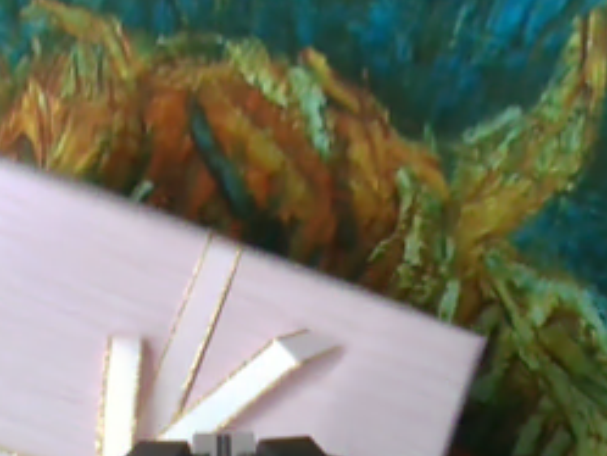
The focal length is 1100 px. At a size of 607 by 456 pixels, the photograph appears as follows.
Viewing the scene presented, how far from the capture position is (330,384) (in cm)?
29.3

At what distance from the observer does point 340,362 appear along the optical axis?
11.55 inches

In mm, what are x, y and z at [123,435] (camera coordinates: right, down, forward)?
(-46, 53, 285)

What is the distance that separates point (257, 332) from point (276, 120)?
82 millimetres

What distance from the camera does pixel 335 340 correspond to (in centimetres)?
29.3

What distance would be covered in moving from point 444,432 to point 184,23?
5.75 inches

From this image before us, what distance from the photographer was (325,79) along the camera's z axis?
343 millimetres

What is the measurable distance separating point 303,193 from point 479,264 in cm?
6.0

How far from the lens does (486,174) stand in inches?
13.69

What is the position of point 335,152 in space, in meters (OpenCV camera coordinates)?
(0.010, -0.024, 0.348)

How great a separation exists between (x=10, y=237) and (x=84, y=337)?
3.3 centimetres

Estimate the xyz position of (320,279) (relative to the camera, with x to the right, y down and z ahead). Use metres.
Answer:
(0.004, 0.014, 0.295)

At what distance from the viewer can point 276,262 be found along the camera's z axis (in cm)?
29.5

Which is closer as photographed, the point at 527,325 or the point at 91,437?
the point at 91,437

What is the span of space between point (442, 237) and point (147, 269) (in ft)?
0.347

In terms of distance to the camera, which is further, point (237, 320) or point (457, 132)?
point (457, 132)

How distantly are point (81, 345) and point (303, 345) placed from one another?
2.30 inches

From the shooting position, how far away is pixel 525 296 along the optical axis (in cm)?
35.5

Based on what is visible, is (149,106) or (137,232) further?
(149,106)

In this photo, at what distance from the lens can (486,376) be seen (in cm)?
36.1

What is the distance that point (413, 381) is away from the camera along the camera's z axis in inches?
11.58
